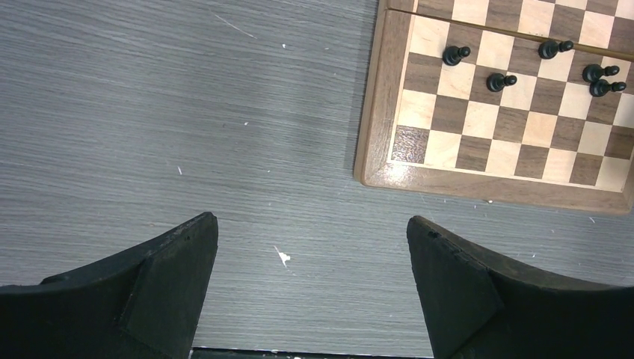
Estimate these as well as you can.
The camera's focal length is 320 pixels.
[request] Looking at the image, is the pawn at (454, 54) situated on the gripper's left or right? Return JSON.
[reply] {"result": "right"}
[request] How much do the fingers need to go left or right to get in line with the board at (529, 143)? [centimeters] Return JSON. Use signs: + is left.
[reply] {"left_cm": -19.8}
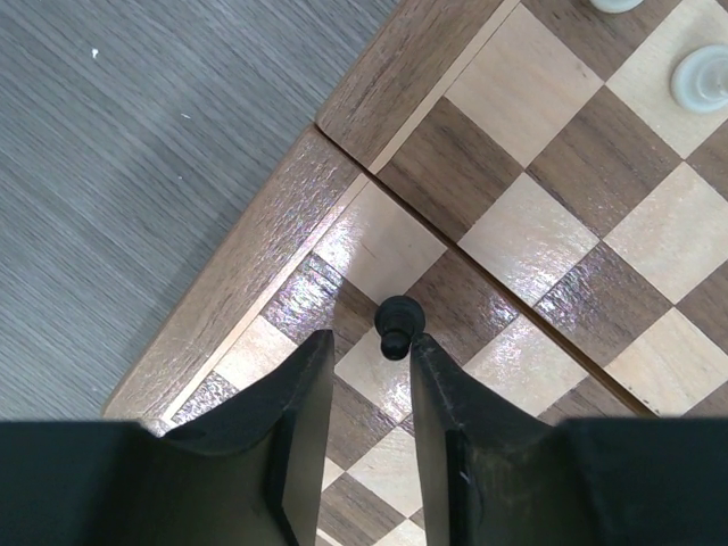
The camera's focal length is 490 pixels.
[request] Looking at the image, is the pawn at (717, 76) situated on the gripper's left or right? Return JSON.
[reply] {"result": "right"}
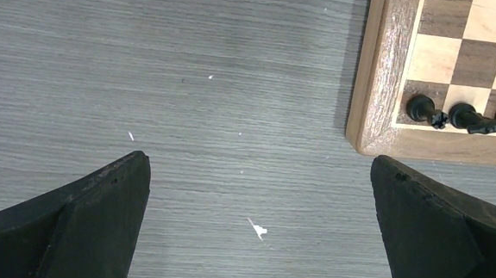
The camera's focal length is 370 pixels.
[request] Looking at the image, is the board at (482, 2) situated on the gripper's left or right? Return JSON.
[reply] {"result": "right"}
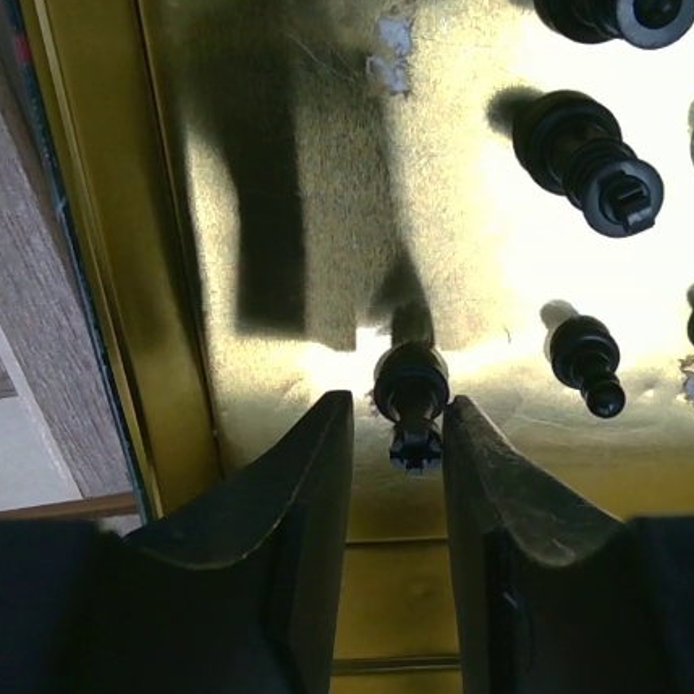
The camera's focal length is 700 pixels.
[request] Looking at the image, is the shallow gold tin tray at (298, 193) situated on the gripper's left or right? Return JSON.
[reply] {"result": "left"}
